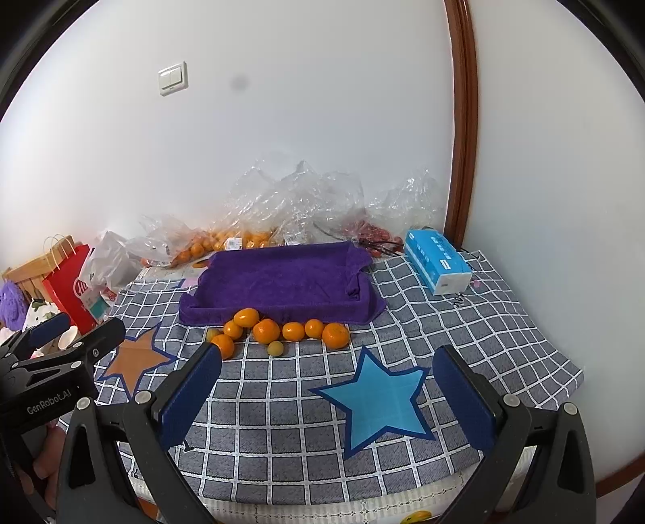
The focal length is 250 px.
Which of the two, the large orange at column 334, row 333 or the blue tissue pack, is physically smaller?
the large orange

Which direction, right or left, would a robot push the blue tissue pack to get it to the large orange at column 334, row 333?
left

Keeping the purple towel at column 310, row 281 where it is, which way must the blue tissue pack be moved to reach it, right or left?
left

